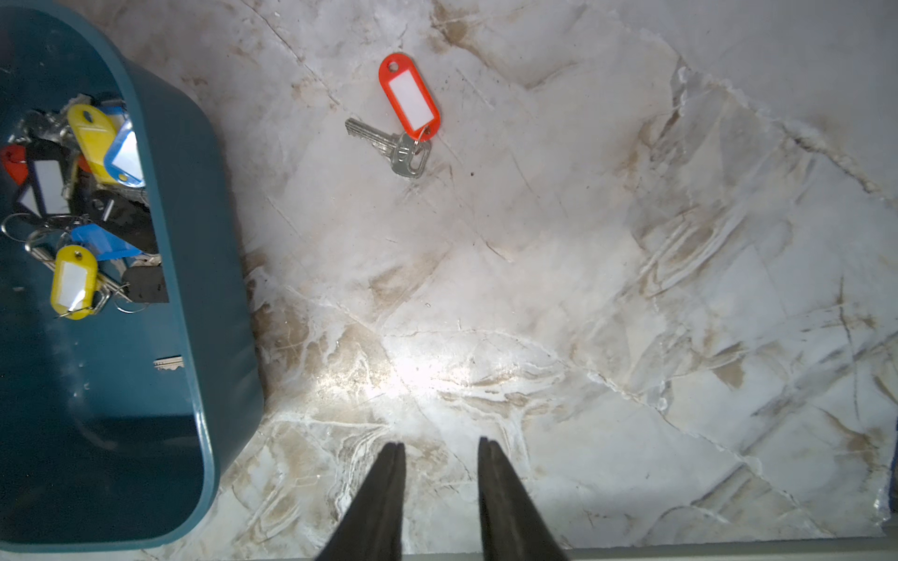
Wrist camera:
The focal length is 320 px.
Q: If the yellow tag at (91, 125) were slid straight up to the top edge of the photo, would it still be in the right half? Return JSON.
A: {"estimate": "no"}
Q: To separate the red-tagged key at (403, 86) from the yellow tag at (91, 125) by inserting the gripper between them, on which side of the yellow tag at (91, 125) does it enter in the image, left or right? Return JSON.
A: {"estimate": "right"}
